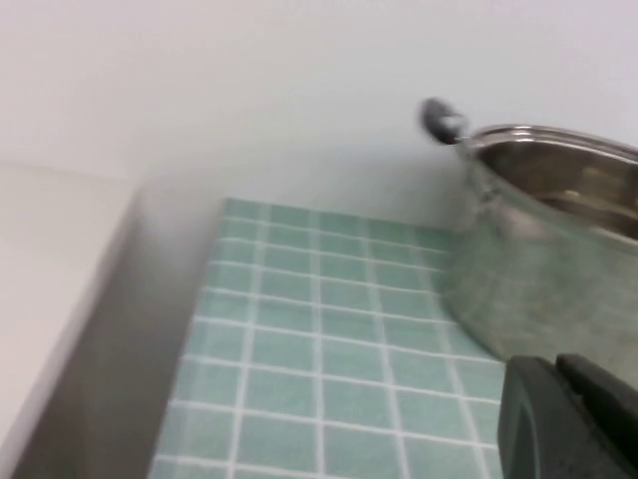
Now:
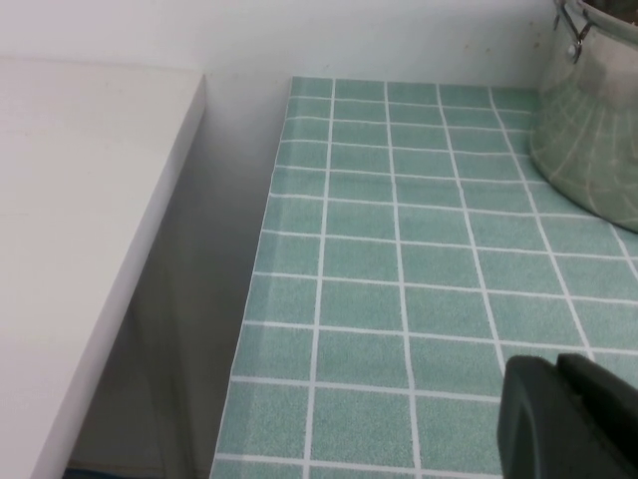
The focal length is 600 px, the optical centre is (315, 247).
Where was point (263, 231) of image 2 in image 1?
[185, 356]
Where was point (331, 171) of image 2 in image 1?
[257, 296]
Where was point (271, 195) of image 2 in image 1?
[196, 317]
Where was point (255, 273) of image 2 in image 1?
[173, 403]
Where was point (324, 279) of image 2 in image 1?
[244, 412]
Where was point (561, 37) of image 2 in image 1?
[474, 196]
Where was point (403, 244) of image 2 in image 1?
[323, 379]
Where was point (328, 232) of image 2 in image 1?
[251, 361]
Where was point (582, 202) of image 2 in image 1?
[490, 345]
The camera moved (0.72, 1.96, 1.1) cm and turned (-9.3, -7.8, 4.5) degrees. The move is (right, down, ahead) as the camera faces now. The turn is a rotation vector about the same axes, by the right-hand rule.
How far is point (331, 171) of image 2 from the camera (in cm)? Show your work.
Same point in image 1: (257, 296)
Lens distortion: small
With the camera's turn undone = (257, 296) rotated by (9.3, 7.8, -4.5) degrees = (339, 200)
Disparity in y = 200 - 171 = 29 px
Pixels from centre = 200 - 247 = -47 px
Depth = (focal length × move down - pixels from centre × move ahead) / disparity = (600 × 1.96 - (-47) × 1.1) / 29 = (1176 - (-51.7)) / 29 = 1227.7 / 29 = 42.3 cm
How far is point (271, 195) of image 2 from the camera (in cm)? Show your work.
Same point in image 1: (196, 317)
Lens distortion: small
With the camera's turn undone = (196, 317) rotated by (9.3, 7.8, -4.5) degrees = (282, 225)
Disparity in y = 225 - 195 = 30 px
Pixels from centre = 225 - 247 = -22 px
Depth = (focal length × move down - pixels from centre × move ahead) / disparity = (600 × 1.96 - (-22) × 1.1) / 30 = (1176 - (-24.2)) / 30 = 1200.2 / 30 = 40.0 cm
